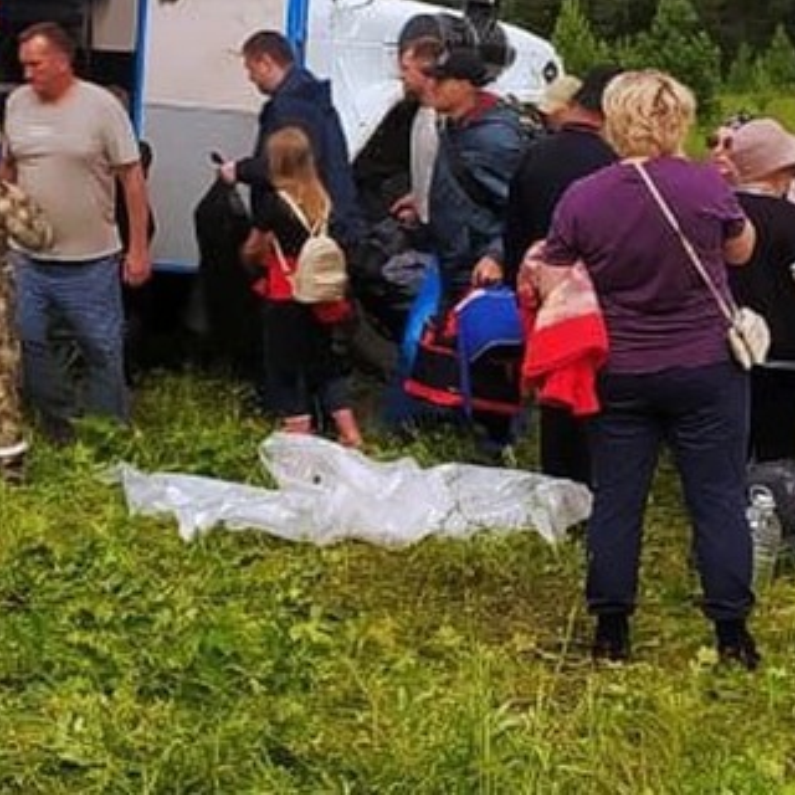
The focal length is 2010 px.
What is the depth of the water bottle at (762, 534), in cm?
619.1
